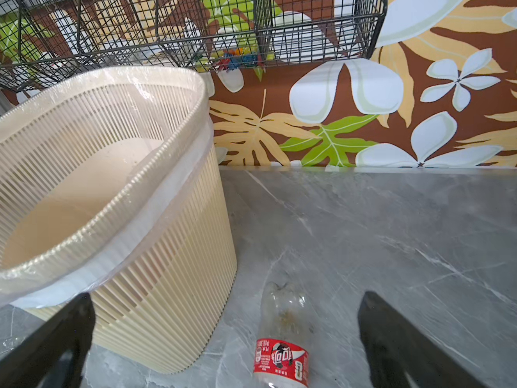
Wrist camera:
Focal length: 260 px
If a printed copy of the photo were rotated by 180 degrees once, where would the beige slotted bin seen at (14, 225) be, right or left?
right
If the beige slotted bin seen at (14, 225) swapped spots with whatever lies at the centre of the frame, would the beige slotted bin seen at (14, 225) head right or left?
right
